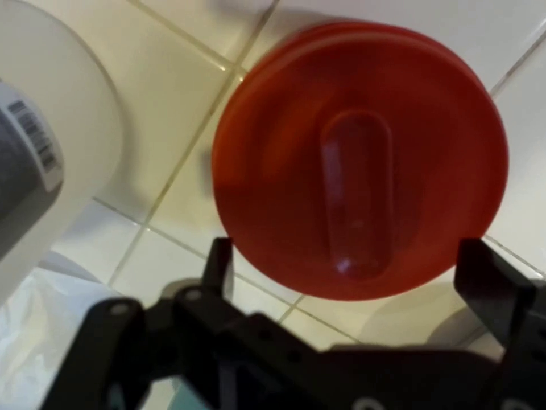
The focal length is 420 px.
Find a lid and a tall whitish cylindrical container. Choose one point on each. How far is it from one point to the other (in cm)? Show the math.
Lid: at (359, 157), depth ≈ 15.2 cm
Tall whitish cylindrical container: at (12, 121), depth ≈ 13.9 cm
Gap across the image ≈ 11.8 cm
Depth gap = 15.2 - 13.9 = 1.3 cm
Straight-line distance = sqrt(gap across the image^2 + depth gap^2) = sqrt(11.8^2 + 1.3^2) = 11.9 cm
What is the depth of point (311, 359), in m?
0.084
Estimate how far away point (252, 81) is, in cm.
15.5
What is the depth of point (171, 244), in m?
0.260
